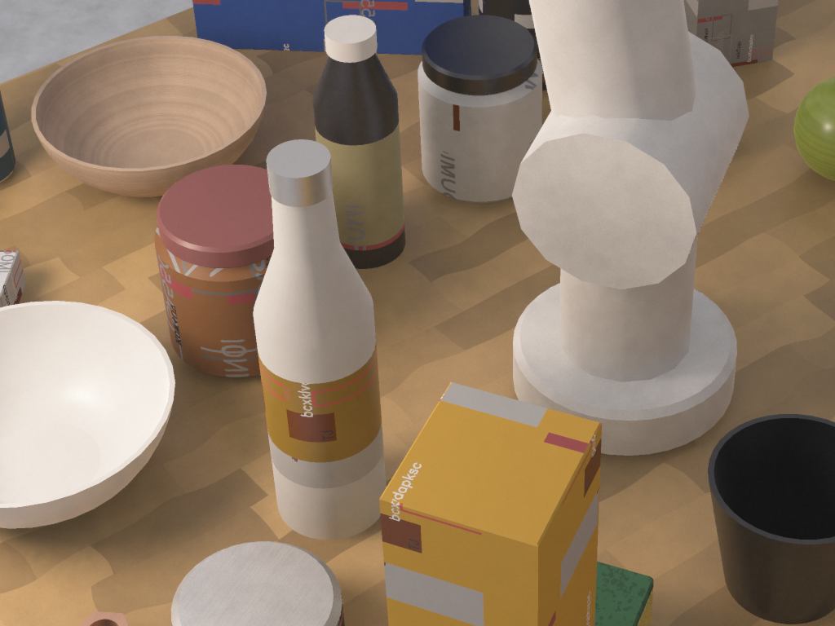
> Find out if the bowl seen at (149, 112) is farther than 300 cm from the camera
nope
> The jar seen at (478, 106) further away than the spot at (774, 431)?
yep
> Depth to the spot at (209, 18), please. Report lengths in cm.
135.4 cm
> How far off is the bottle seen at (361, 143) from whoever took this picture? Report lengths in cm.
111.4 cm
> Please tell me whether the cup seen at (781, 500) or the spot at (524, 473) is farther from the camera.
the cup seen at (781, 500)
